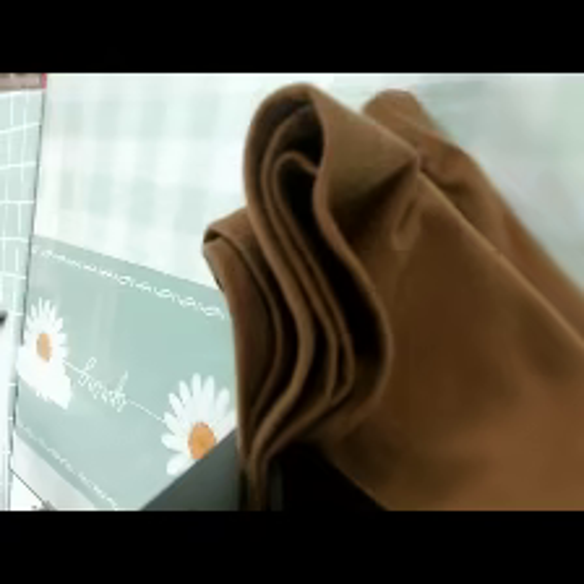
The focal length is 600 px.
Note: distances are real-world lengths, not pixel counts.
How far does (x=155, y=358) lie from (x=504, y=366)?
1.112 feet

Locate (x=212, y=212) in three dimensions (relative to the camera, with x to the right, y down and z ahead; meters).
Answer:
(-0.034, -0.093, 0.496)

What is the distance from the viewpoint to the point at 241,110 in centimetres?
46.7

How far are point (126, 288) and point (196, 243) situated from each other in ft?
0.39

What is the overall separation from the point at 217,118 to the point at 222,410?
238mm

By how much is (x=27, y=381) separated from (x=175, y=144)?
403mm

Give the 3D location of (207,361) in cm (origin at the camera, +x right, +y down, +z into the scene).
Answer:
(-3.9, 3.1, 50.1)

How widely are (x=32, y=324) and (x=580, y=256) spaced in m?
0.64

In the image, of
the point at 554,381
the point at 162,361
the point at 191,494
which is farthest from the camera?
the point at 162,361

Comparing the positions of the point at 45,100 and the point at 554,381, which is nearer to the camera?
the point at 554,381

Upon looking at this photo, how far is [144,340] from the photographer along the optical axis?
571 millimetres

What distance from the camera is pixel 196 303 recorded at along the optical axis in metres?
0.51

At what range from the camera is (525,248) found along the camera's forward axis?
304 mm

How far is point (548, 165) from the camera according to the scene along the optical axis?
0.30m

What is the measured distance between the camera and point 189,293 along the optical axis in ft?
1.71

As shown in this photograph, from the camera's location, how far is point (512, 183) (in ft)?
1.04

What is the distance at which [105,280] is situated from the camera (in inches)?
24.53

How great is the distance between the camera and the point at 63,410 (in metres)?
0.69

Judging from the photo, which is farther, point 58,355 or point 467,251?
point 58,355

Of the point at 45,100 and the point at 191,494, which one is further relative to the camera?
the point at 45,100

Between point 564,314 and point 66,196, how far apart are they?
1.815ft

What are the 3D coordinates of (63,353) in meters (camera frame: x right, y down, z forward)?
(-0.221, 0.034, 0.695)

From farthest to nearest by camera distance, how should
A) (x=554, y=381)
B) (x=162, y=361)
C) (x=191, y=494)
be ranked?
(x=162, y=361)
(x=554, y=381)
(x=191, y=494)
